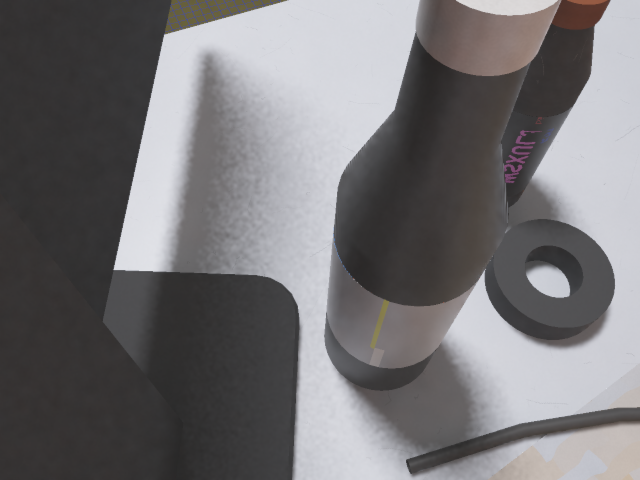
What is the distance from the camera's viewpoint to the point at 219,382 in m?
0.306

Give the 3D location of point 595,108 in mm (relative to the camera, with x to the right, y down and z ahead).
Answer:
(189, -90, 415)

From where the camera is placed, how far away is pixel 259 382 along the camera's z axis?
307 millimetres

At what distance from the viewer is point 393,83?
42.1 cm

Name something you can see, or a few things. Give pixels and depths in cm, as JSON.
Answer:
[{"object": "bottle", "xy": [428, 190], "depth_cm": 17.3}]

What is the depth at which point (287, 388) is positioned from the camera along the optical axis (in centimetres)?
30.6

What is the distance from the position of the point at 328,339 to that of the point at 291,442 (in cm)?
5.3

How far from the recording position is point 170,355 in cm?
31.2

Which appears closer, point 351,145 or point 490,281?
point 490,281

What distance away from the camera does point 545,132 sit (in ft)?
1.008

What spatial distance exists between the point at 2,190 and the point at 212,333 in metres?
0.166

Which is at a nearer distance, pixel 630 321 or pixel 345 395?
pixel 345 395

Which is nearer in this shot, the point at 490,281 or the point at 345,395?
the point at 345,395

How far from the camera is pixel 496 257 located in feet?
1.100

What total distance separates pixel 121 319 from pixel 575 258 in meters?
0.251

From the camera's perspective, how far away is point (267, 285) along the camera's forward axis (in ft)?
1.093

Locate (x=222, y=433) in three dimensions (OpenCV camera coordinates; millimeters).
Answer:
(-48, 94, 294)

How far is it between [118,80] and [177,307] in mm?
124
